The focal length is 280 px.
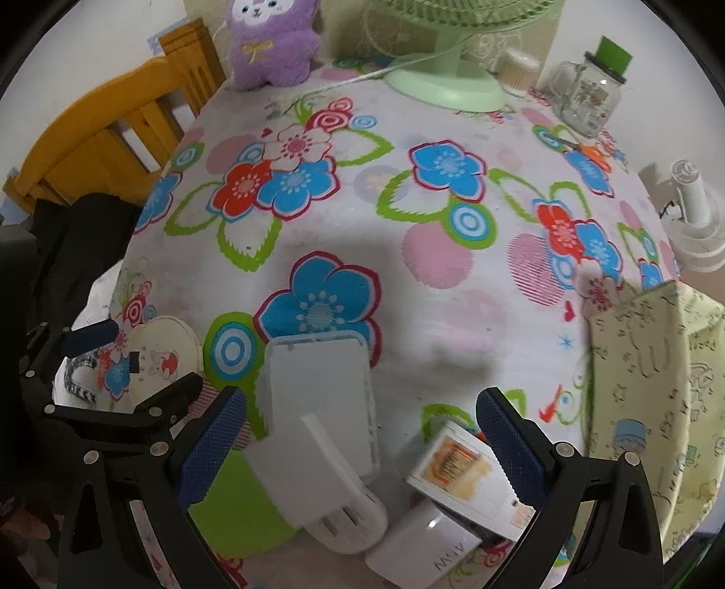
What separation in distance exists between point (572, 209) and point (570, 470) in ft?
0.896

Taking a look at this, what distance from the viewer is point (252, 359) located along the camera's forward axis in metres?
0.176

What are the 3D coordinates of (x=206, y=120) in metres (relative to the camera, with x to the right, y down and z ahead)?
(-0.209, -0.258, 0.272)

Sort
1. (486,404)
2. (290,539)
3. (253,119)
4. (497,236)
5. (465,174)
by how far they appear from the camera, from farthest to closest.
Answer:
1. (253,119)
2. (465,174)
3. (497,236)
4. (290,539)
5. (486,404)

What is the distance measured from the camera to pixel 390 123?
0.249 meters

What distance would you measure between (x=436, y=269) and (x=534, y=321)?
85 millimetres

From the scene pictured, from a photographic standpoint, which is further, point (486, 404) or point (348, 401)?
point (348, 401)

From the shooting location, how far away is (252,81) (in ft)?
0.906

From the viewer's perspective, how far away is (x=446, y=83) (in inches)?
10.02

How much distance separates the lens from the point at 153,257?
0.205 m

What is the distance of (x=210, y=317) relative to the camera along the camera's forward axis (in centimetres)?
18.5

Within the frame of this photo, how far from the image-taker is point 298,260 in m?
0.198

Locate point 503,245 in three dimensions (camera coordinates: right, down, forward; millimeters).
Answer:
(115, -52, 200)

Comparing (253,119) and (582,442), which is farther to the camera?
(253,119)

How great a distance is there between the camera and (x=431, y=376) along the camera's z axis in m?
0.171

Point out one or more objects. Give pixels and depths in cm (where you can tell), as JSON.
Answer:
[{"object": "white adapter box", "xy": [421, 552]}, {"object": "white plug", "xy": [335, 498], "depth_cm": 10.3}, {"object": "yellow patterned storage box", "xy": [648, 389]}, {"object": "printed carton", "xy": [466, 475], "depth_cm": 12.9}, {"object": "white flat box", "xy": [321, 394], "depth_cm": 14.1}]

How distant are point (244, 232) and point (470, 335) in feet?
0.620

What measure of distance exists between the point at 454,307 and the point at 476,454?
98 mm
